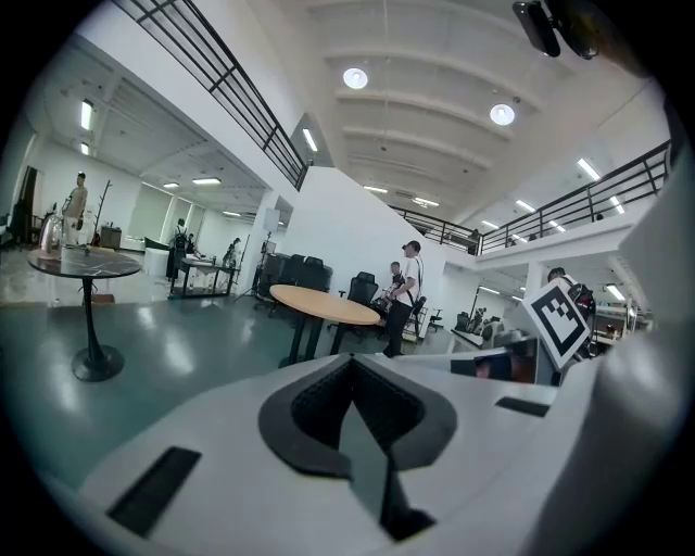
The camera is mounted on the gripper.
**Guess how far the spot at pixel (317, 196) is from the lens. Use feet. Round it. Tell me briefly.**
It's roughly 13 feet from the lens.

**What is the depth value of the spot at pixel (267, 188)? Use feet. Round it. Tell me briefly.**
The depth is 10 feet.

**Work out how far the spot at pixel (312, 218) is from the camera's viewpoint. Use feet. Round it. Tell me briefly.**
Maybe 13 feet.

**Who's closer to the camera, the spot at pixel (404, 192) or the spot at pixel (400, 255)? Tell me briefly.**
The spot at pixel (400, 255) is closer.

